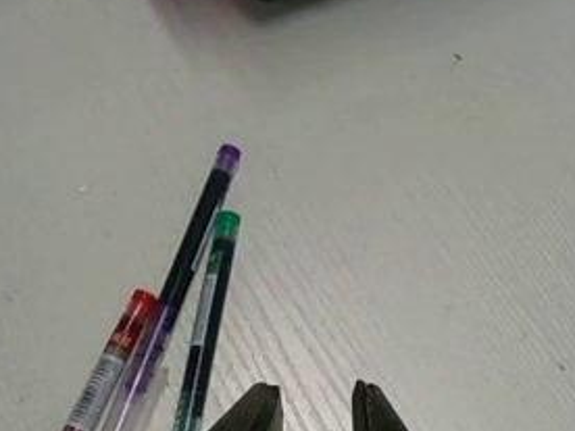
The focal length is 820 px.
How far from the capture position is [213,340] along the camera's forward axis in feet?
1.032

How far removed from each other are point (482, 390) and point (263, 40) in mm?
186

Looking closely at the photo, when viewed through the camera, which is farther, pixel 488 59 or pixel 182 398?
pixel 488 59

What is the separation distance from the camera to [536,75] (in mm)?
388

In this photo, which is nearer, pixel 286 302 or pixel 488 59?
pixel 286 302

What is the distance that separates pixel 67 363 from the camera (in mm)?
312

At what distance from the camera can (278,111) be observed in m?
0.369

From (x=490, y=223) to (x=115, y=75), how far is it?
17.5cm

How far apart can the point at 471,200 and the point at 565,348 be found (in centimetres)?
7.6

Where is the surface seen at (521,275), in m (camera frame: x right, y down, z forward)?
(0.099, 0.026, 0.340)

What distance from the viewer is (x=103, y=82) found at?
0.369m

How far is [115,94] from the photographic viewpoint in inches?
14.45

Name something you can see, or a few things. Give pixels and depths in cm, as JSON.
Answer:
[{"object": "red pen", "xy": [90, 417], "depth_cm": 29.8}, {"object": "purple-capped pen", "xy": [169, 302], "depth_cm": 32.0}, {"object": "green-capped pen", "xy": [205, 334], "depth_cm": 31.3}]

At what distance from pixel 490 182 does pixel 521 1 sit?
10.6 centimetres

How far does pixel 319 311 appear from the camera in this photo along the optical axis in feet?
1.074

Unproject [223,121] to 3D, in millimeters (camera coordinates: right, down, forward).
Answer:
(-27, -40, 364)

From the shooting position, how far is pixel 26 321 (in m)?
0.318

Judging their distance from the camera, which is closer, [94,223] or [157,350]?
[157,350]
